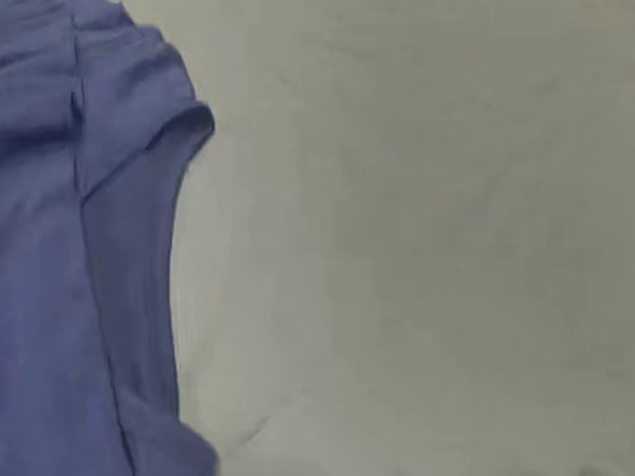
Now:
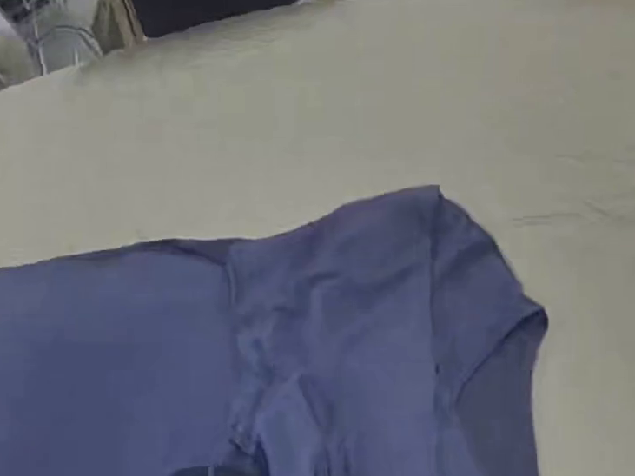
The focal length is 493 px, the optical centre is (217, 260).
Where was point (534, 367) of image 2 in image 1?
[188, 167]
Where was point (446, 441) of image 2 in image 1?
[65, 232]
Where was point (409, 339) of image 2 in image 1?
[56, 137]
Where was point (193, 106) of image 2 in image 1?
out of view
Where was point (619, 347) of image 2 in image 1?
[302, 154]
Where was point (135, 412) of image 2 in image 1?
out of view
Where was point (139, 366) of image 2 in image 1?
out of view
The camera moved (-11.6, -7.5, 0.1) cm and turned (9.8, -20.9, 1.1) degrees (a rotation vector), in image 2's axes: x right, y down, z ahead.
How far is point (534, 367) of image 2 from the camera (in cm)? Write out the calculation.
In image 1: (188, 167)
Lens distortion: too large to triangulate
Depth by eye ≈ 26.7 cm
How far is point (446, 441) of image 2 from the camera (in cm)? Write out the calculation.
In image 1: (65, 232)
Lens distortion: too large to triangulate
Depth by eye ≈ 25.1 cm
